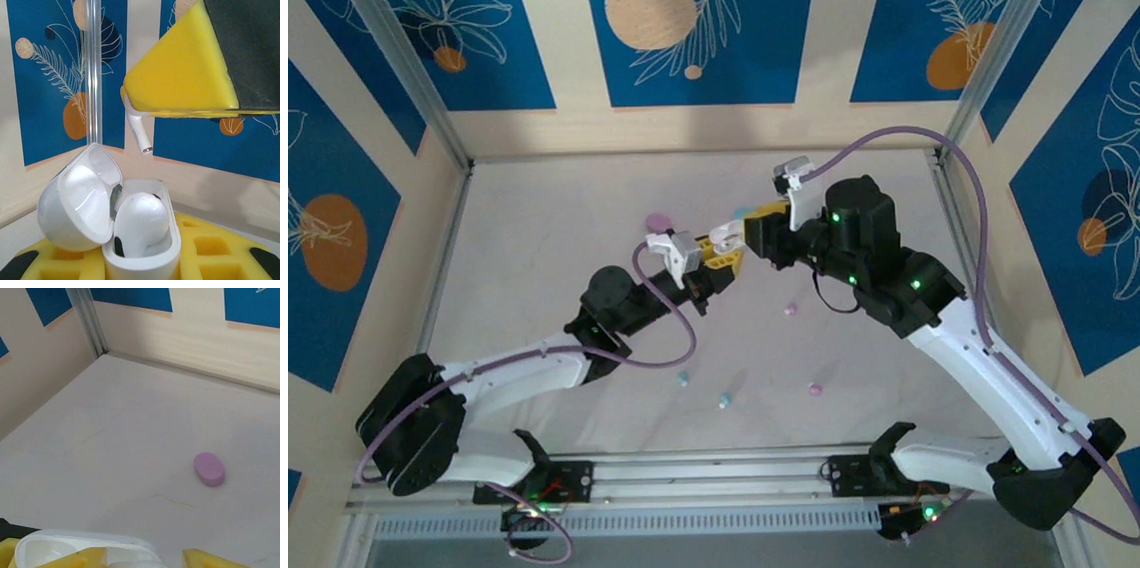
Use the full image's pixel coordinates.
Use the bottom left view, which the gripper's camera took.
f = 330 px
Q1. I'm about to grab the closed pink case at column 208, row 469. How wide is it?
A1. About 1.8 in across.

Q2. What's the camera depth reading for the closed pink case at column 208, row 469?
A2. The depth is 20.9 in.

